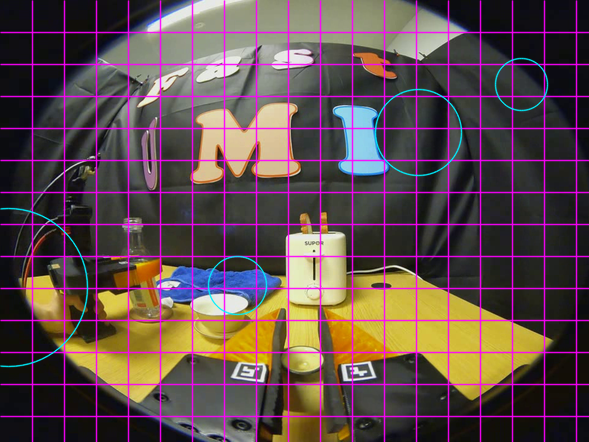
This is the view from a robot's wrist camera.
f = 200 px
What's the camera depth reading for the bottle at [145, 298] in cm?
I'd estimate 24.4 cm.

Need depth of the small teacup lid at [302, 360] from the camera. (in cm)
I'd estimate 8.8 cm.

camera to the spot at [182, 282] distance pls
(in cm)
Estimated at 46.8 cm.

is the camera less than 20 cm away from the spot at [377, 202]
no

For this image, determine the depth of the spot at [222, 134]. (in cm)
Close to 59.0 cm.

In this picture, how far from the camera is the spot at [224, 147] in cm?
The camera is 59.4 cm from the spot at [224, 147].

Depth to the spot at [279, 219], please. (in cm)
Depth: 62.1 cm.

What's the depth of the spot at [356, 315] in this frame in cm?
It's roughly 32.0 cm from the lens.

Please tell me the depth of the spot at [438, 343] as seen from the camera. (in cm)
It's roughly 16.8 cm from the lens.

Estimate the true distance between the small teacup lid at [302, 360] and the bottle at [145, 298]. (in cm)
approx 31.7 cm

